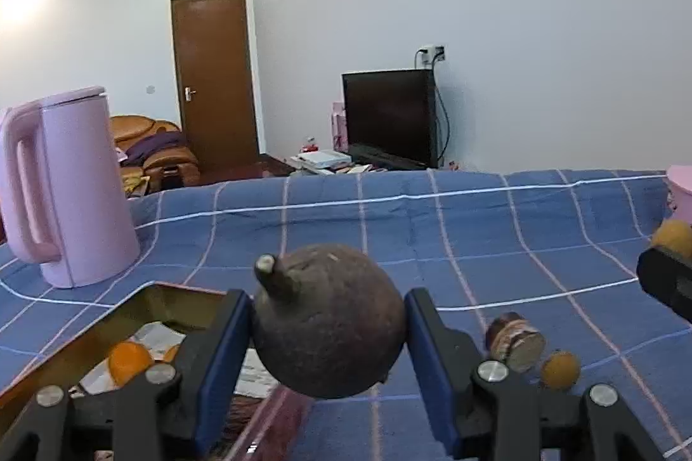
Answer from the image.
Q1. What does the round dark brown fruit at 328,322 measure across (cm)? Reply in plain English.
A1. It measures about 4.4 cm.

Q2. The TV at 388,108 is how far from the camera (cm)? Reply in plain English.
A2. 186.8 cm.

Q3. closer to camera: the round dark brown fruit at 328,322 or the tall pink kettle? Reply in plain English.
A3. That's the round dark brown fruit.

